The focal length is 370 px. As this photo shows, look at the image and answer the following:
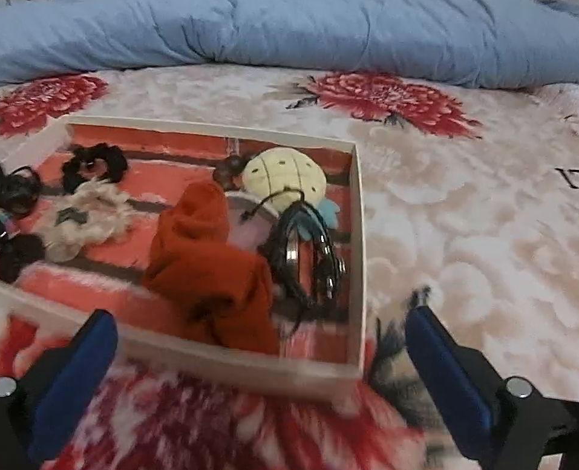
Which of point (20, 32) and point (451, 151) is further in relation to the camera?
point (20, 32)

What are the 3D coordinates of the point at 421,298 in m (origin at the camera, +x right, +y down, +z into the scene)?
(0.091, 0.045, 0.245)

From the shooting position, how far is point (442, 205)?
12.63 inches

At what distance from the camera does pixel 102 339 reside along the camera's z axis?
9.8 cm

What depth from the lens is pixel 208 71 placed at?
59.3 cm

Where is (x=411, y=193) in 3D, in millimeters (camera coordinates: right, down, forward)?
(115, -37, 335)

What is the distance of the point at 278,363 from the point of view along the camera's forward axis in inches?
6.60

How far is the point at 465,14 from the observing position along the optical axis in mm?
610

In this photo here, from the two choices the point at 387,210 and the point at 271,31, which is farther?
the point at 271,31

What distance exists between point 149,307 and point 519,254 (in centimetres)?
28.8

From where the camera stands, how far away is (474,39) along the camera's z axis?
23.29 inches

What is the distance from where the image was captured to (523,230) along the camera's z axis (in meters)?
0.295

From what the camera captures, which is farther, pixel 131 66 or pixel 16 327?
pixel 131 66

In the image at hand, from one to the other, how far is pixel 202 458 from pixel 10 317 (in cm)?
15.5

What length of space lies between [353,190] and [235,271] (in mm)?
174

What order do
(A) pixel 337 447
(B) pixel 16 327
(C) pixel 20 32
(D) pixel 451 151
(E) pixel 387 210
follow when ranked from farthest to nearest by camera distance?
1. (C) pixel 20 32
2. (D) pixel 451 151
3. (E) pixel 387 210
4. (B) pixel 16 327
5. (A) pixel 337 447

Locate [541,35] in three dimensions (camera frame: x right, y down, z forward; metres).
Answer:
(0.538, -0.393, 0.562)

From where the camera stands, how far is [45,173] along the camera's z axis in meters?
0.319

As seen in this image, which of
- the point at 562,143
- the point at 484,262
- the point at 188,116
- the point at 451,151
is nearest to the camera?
the point at 484,262

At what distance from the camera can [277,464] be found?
6.20 inches

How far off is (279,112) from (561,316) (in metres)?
0.394

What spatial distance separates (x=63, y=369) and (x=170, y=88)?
52.8cm

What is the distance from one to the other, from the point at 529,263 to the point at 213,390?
25.9 centimetres
